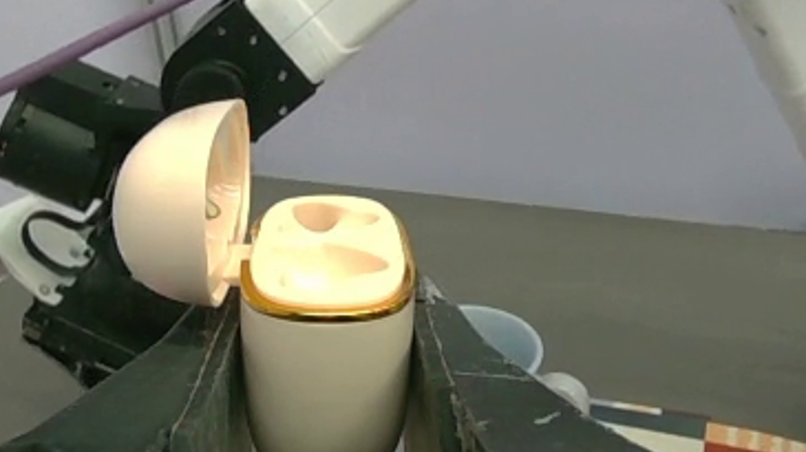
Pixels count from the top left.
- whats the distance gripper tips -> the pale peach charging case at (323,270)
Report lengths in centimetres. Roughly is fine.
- The pale peach charging case at (323,270) is 3 centimetres away.
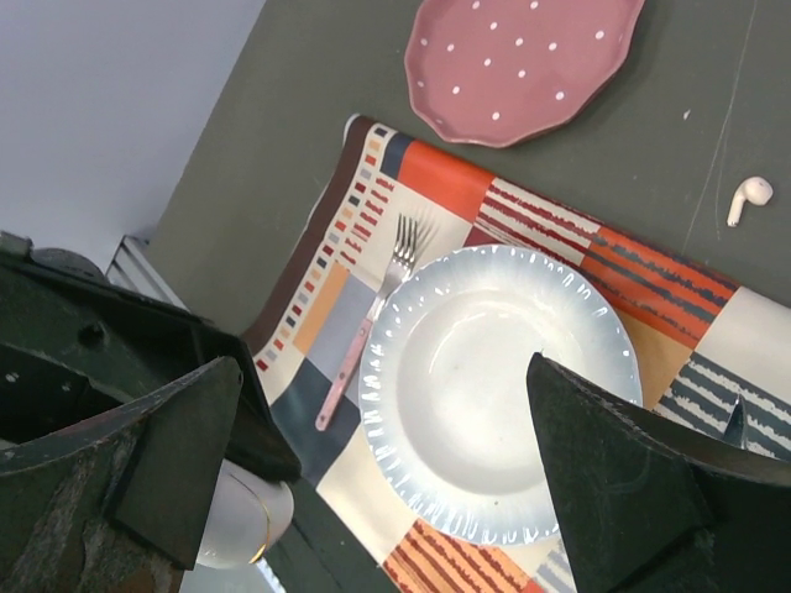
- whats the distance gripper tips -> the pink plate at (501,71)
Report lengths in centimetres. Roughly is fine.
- The pink plate at (501,71) is 34 centimetres away.
